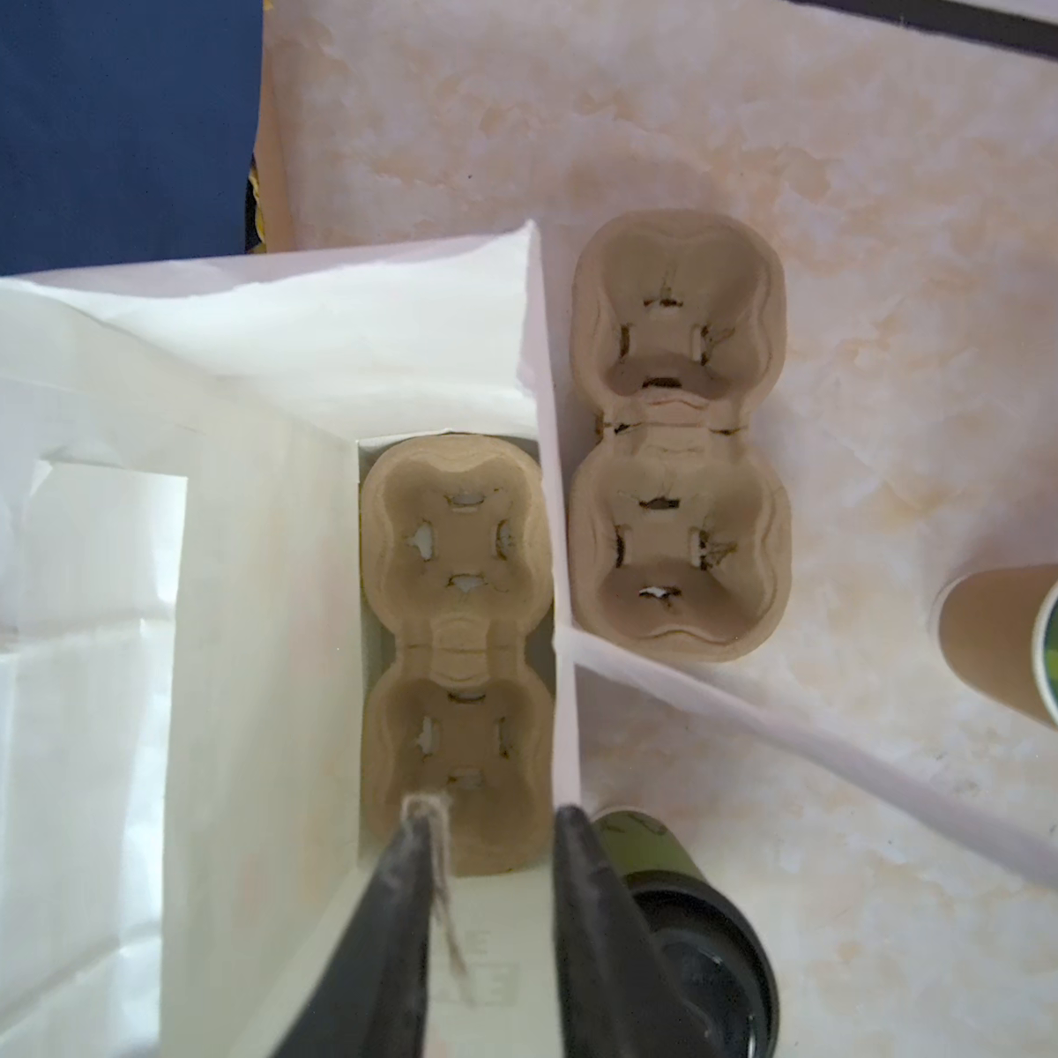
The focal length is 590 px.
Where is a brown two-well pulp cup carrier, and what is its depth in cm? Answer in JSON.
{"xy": [681, 501], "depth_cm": 32.9}
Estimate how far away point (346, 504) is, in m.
0.324
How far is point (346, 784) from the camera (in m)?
0.309
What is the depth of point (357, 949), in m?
0.066
